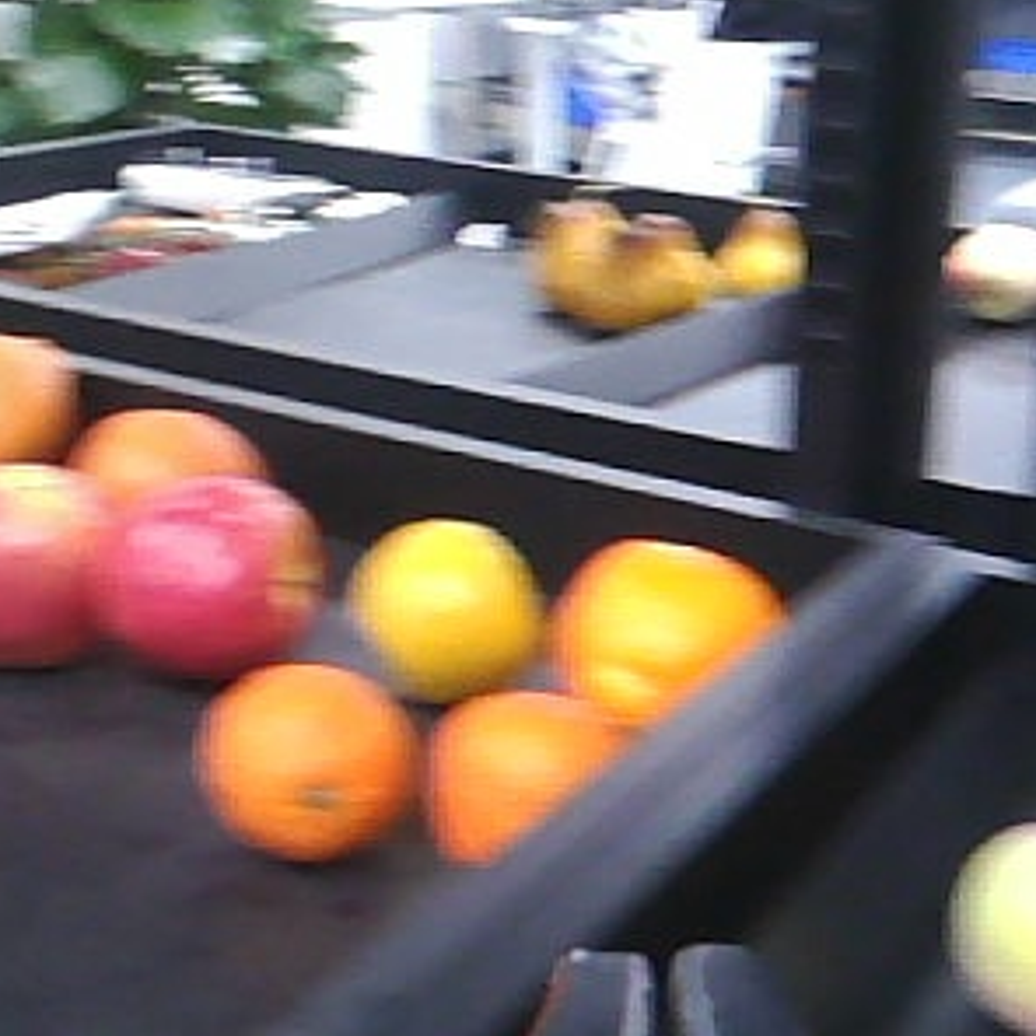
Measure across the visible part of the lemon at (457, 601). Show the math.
True size ≈ 7.6 cm
Edge pixels: (372, 644), (526, 568)
Size in the image = √((526 − 372)² + (644 − 568)²) = 172 px
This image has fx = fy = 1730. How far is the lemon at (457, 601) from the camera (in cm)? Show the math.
Distance = focal length × true size ÷ size in the image = 1730 × 7.6 ÷ 172 = 76.4 cm
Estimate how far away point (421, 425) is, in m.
1.06
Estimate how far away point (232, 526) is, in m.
0.76
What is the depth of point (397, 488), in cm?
95.7
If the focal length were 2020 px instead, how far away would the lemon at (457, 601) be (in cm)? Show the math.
Distance = focal length × true size ÷ size in the image = 2020 × 7.6 ÷ 172 = 89.3 cm
